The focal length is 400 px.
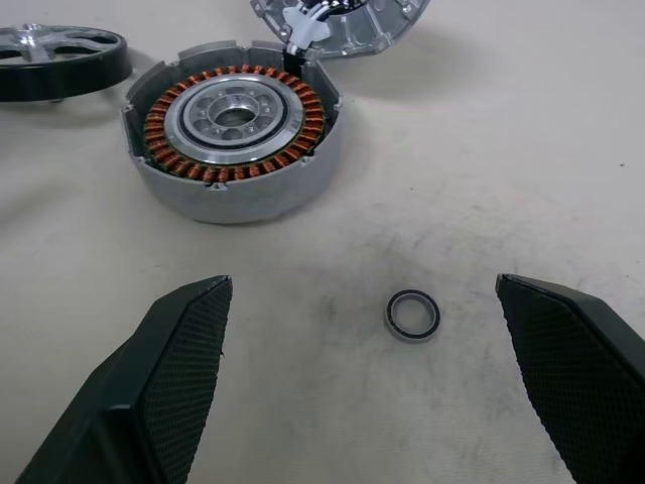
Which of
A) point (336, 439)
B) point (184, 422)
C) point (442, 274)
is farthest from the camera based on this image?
point (442, 274)

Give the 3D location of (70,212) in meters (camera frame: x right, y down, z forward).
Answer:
(-0.108, -0.013, 0.172)

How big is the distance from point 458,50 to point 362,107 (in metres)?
0.08

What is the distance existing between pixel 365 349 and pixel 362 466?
0.04 m

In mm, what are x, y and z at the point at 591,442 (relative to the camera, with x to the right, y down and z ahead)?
(47, 34, 68)

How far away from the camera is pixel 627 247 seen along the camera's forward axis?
165 mm

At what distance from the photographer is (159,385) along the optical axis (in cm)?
6.1

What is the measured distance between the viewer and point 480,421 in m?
0.13

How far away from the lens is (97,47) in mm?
198

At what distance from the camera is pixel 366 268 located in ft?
0.52

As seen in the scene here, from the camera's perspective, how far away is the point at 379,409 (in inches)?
5.16

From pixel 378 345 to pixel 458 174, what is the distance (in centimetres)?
9.3

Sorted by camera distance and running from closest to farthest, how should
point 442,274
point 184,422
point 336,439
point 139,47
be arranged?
1. point 184,422
2. point 336,439
3. point 442,274
4. point 139,47

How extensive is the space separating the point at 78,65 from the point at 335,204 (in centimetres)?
13.4

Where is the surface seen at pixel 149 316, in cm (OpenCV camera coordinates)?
(-3.1, 1.3, 7.2)

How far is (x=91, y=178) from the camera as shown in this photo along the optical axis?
0.18m

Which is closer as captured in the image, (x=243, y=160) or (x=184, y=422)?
(x=184, y=422)

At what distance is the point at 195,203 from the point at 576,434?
0.459 feet

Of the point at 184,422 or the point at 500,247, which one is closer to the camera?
the point at 184,422

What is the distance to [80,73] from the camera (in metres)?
0.18

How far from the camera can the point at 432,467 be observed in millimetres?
122

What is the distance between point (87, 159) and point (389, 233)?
147 mm

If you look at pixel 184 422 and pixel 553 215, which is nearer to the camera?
pixel 184 422
